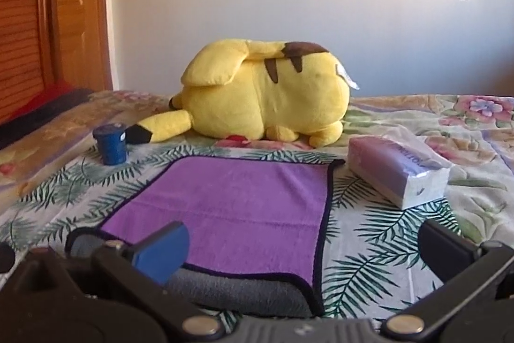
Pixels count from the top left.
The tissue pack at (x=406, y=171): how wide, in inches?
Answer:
About 3.9 in.
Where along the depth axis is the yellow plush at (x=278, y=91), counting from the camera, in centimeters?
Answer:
About 73.3 cm.
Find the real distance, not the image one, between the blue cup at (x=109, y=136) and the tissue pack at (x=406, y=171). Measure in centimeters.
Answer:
About 50.2 cm.
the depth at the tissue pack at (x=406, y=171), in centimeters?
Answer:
About 45.2 cm.
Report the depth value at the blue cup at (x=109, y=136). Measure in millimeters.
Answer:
About 558 mm.
